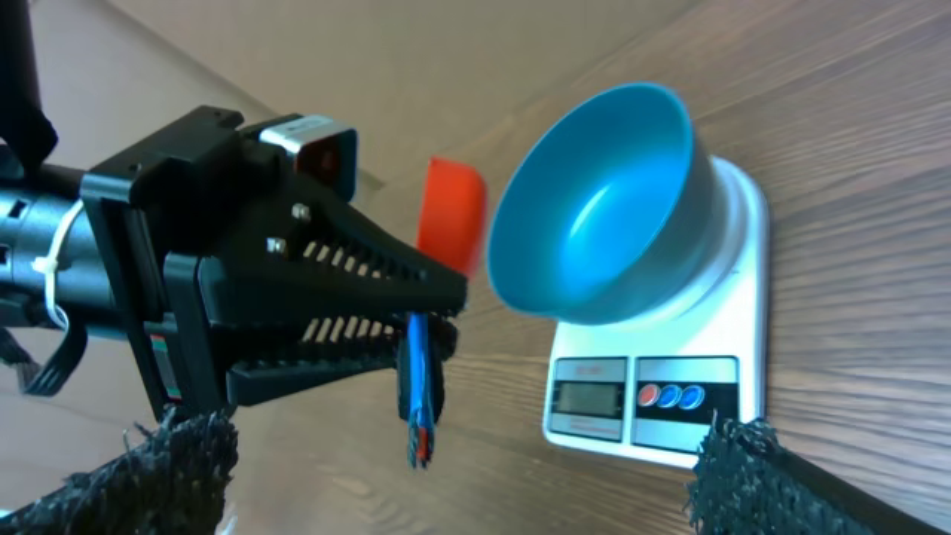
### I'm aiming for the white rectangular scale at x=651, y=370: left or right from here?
Right.

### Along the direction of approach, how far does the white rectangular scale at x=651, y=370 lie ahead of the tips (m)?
Approximately 0.179 metres.

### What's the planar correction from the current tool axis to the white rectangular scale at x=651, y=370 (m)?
Right by 0.113 metres and down by 0.116 metres.

